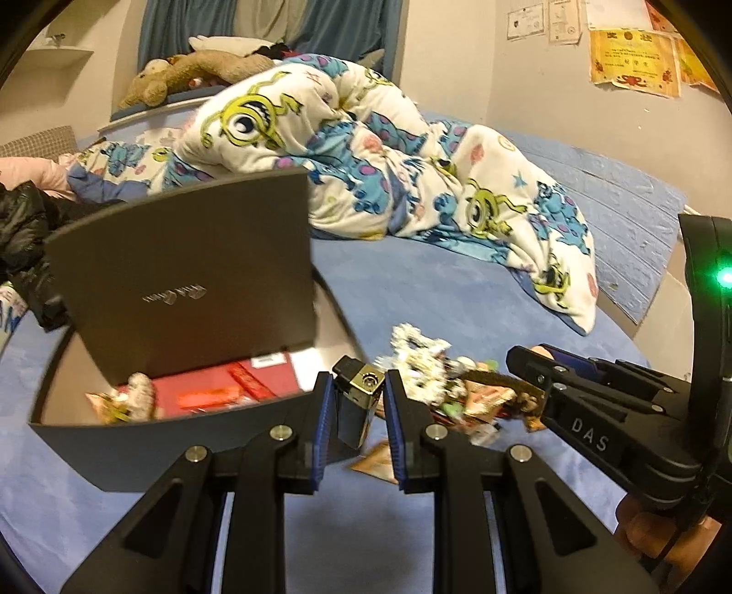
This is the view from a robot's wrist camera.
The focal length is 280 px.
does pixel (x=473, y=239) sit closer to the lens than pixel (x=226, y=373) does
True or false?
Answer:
false
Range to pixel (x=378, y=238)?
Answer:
70.9 centimetres
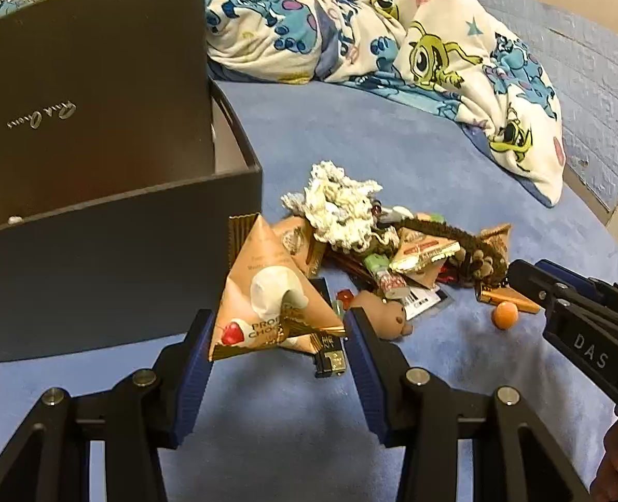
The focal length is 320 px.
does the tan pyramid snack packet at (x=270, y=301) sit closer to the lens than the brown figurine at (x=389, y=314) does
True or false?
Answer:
true
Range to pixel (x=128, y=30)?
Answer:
17.3 centimetres
